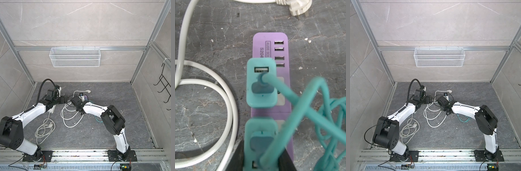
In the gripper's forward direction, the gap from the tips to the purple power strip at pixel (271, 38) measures 96 millimetres.
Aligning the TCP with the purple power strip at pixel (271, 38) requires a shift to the right.
